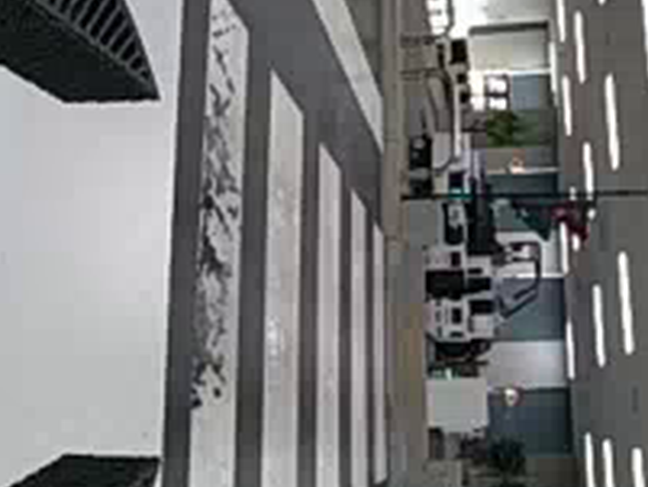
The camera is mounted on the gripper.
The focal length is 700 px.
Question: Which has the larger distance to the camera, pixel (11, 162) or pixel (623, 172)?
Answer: Pixel (623, 172) is the farther one.

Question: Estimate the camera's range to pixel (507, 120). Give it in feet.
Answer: Roughly 40.9 ft from the viewpoint.

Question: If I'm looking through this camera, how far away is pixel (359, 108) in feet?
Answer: I'd estimate 18.7 ft.

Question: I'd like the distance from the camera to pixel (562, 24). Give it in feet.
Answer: Roughly 38.1 ft.

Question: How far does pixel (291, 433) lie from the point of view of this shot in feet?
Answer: Maybe 11.5 ft.

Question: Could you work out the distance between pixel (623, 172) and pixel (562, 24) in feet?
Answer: They're about 14.9 ft apart.

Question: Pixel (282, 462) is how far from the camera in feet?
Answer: Roughly 10.9 ft.

